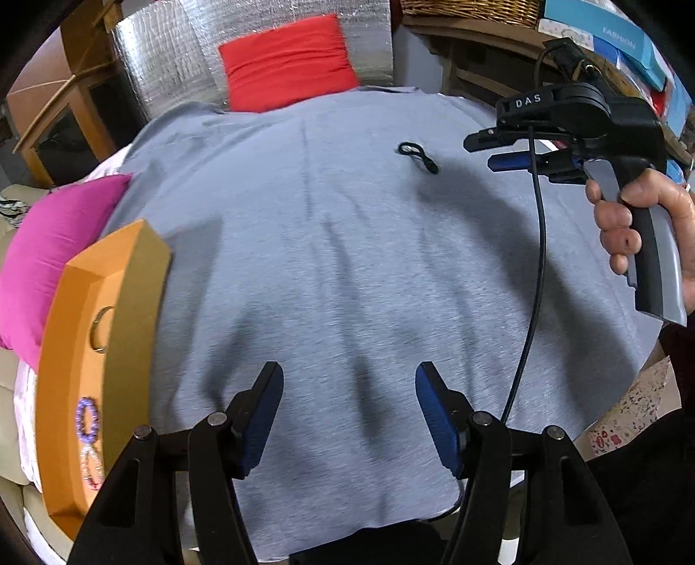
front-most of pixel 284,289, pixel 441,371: pixel 441,371
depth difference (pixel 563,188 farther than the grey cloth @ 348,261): 5 centimeters
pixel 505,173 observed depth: 29 centimeters
